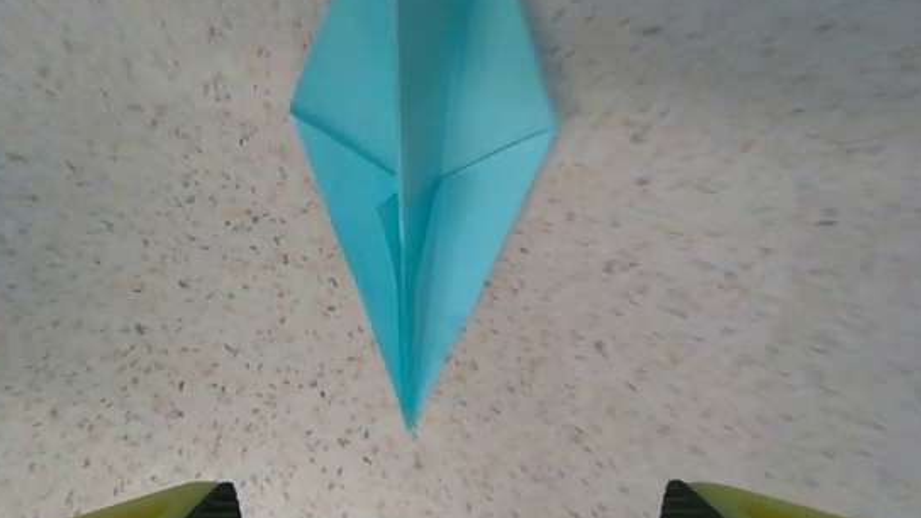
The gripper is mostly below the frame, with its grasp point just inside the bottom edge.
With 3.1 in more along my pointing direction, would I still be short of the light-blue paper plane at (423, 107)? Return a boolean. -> True
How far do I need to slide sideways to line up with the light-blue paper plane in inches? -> Approximately 0.4 in to the left.
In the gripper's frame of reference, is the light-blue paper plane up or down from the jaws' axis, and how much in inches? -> That's 0.6 in up, gripper frame.
